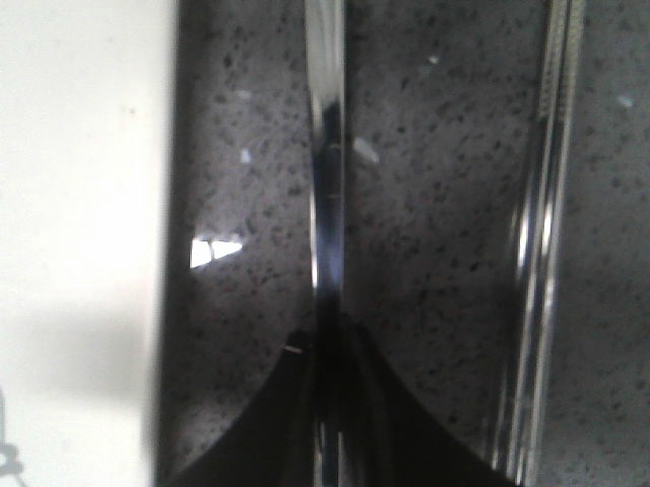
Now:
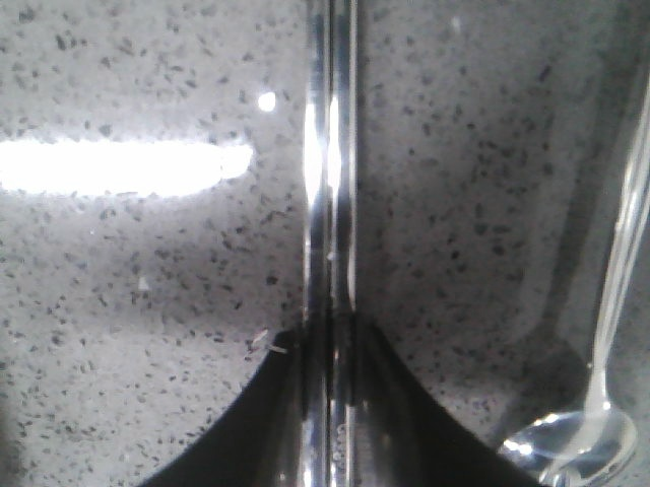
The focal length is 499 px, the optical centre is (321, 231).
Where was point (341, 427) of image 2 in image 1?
out of view
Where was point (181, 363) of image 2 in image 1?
out of view
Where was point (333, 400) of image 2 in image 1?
out of view
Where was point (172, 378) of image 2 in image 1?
out of view
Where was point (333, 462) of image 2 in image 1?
out of view
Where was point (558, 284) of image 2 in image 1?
out of view
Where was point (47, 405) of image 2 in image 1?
out of view
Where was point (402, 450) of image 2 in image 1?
on the gripper
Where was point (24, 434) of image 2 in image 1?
out of view
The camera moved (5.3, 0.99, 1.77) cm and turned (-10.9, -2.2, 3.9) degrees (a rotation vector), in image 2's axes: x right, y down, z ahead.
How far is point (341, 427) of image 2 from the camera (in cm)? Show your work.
Same point in image 1: out of view, so can't triangulate
Estimated depth: about 13.2 cm
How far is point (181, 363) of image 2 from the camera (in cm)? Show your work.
Same point in image 1: out of view, so can't triangulate
Estimated depth: about 12.6 cm
